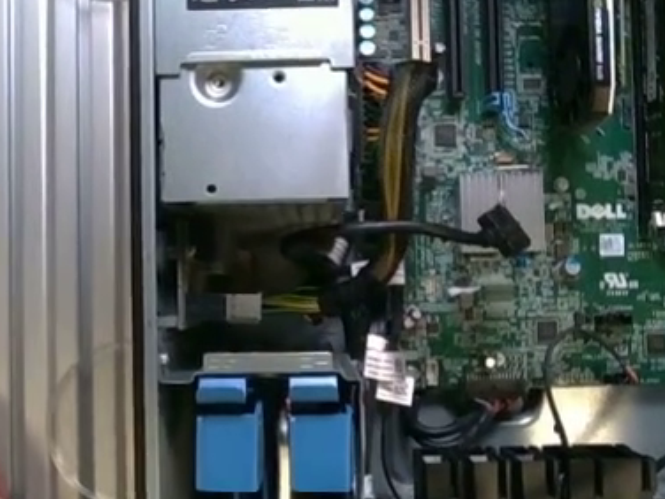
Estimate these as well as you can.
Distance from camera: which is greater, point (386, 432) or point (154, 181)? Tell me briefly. Probably point (386, 432).
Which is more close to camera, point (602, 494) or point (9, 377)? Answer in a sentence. Point (602, 494) sits closer.
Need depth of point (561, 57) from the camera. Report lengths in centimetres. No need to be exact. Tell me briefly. Estimated at 35 centimetres.
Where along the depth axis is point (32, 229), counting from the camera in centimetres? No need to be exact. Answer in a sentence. The depth is 40 centimetres.
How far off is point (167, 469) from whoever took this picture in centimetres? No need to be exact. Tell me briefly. Approximately 24 centimetres.
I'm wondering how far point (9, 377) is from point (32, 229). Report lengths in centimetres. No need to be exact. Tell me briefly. Around 9 centimetres.
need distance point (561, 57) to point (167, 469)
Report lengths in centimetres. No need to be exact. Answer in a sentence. It's about 27 centimetres.
